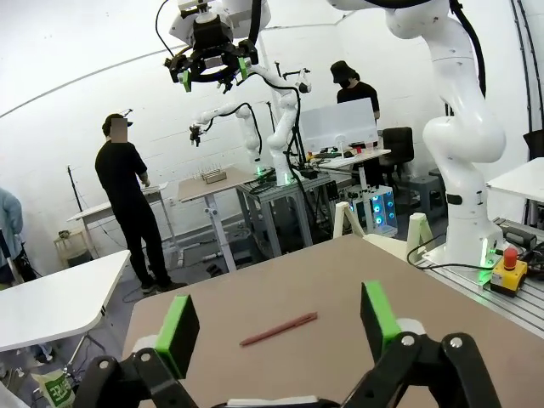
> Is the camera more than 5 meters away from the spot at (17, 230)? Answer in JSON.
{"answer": false}
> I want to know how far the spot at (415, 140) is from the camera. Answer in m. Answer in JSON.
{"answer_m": 3.514}
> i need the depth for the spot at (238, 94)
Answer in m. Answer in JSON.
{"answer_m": 3.977}
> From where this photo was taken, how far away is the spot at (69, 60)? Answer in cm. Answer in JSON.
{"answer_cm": 312.9}
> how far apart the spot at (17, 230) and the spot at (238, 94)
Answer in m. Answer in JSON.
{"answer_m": 3.159}
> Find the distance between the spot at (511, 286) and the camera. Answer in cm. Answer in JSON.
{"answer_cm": 54.1}
